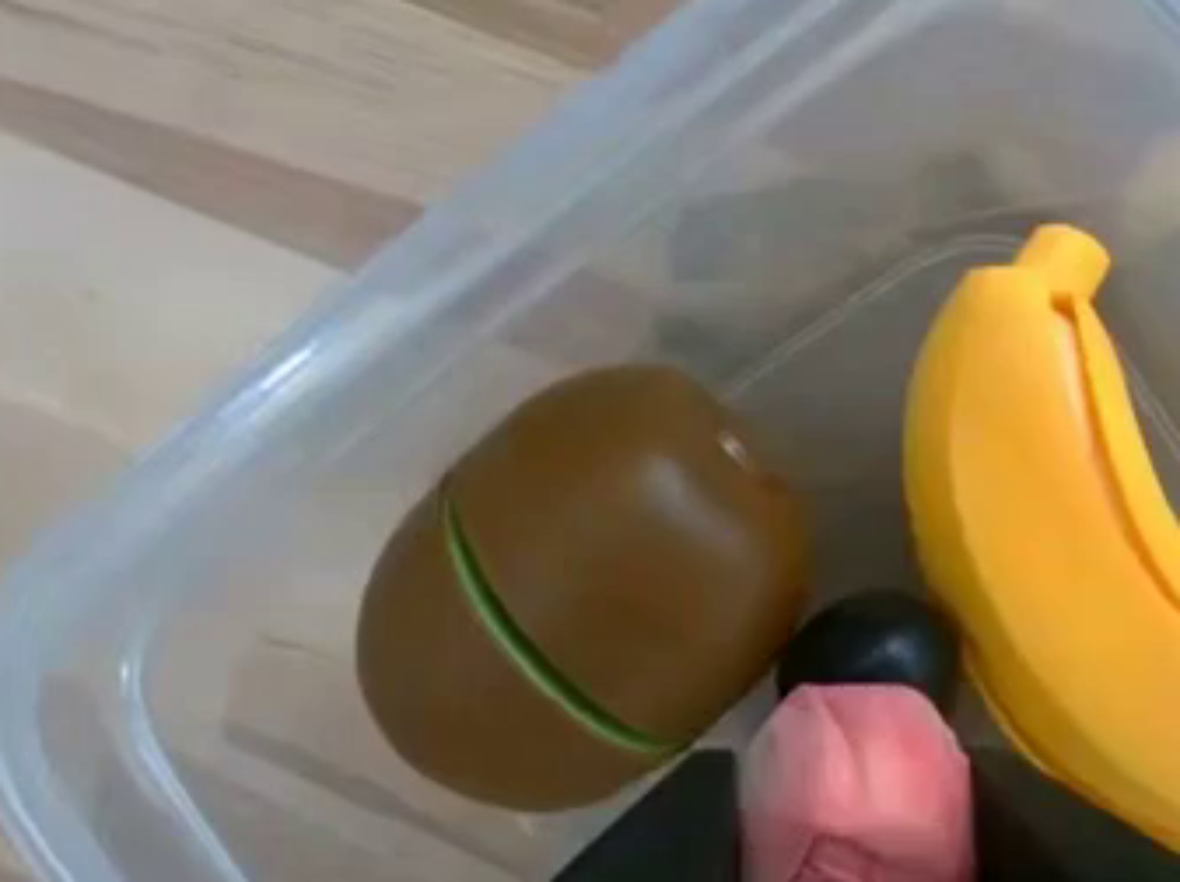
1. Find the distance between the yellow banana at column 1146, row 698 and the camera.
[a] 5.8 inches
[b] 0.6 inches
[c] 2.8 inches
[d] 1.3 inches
a
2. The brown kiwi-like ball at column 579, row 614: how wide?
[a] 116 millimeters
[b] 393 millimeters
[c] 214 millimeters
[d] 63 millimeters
d
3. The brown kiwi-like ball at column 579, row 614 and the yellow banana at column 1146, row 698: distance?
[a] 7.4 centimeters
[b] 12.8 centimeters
a
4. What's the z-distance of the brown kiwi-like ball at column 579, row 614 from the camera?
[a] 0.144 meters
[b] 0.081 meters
a
